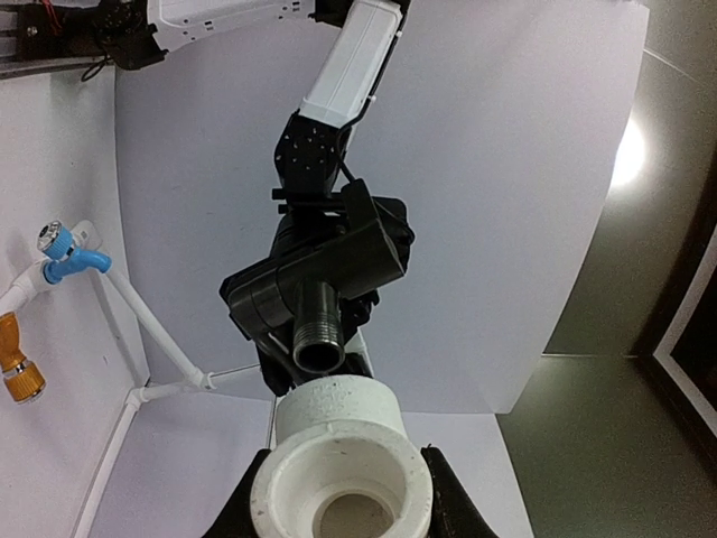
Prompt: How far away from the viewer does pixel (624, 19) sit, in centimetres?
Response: 49.9 centimetres.

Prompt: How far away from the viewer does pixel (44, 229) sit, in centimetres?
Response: 32.4 centimetres.

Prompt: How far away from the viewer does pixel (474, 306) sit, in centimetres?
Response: 79.9 centimetres.

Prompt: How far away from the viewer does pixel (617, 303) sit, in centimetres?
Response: 125.3 centimetres.

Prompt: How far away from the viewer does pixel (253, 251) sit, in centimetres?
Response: 71.7 centimetres.

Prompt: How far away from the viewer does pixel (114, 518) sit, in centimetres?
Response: 55.1 centimetres.

